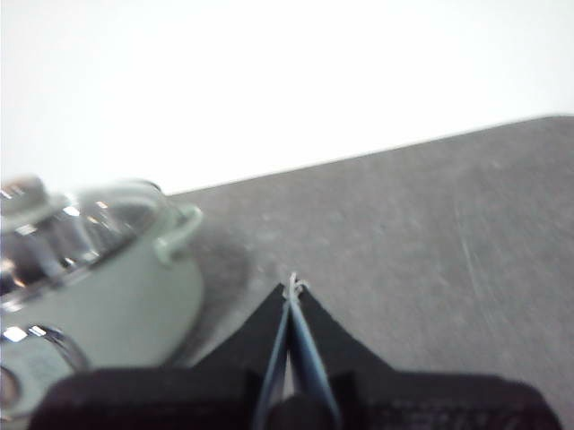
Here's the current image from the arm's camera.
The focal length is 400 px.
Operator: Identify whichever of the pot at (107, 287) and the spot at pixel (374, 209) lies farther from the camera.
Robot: the spot at pixel (374, 209)
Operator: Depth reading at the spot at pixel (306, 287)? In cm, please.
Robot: 45 centimetres
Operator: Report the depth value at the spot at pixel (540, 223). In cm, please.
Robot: 46 centimetres
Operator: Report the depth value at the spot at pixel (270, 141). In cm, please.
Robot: 78 centimetres
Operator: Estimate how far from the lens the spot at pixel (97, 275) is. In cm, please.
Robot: 32 centimetres
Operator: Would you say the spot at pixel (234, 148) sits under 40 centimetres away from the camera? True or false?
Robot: false
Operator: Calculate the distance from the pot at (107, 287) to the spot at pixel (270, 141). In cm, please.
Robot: 51 centimetres
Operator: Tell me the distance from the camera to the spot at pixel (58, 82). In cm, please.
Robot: 74 centimetres
